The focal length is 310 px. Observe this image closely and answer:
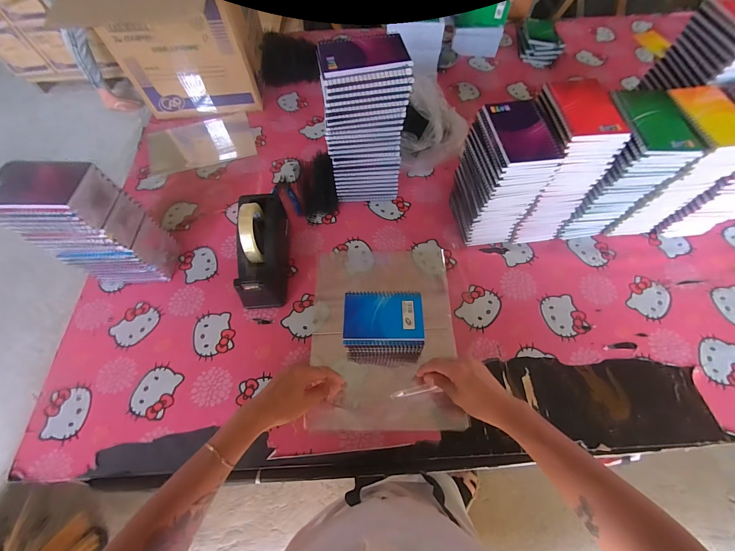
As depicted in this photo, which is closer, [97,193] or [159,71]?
[97,193]

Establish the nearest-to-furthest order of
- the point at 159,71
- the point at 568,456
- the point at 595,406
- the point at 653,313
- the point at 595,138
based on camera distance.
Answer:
the point at 568,456 < the point at 595,138 < the point at 595,406 < the point at 653,313 < the point at 159,71

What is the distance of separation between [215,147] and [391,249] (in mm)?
678

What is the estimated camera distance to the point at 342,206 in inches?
27.64

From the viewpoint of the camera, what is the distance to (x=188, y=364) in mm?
545

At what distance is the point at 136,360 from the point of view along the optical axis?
1.818ft

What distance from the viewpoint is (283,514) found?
1186 mm

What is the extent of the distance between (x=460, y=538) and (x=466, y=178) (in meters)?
0.52

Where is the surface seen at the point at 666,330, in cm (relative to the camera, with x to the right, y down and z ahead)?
(53.5, 9.9, 56.2)

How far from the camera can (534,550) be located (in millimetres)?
1127

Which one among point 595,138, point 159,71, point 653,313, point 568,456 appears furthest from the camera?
point 159,71

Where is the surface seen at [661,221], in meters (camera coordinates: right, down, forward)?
(0.582, -0.107, 0.622)

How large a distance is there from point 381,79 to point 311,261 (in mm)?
340

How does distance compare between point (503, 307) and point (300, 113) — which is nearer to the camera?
point (503, 307)

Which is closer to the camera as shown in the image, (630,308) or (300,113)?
(630,308)

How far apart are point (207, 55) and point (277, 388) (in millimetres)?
785

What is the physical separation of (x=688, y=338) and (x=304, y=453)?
686mm

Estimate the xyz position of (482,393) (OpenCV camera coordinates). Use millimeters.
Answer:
(157, 160, 426)

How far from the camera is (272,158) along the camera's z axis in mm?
784

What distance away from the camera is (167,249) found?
0.61 m

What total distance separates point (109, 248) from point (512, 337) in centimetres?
69.4

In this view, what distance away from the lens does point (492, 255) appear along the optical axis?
63.4cm

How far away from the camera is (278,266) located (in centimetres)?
58.1
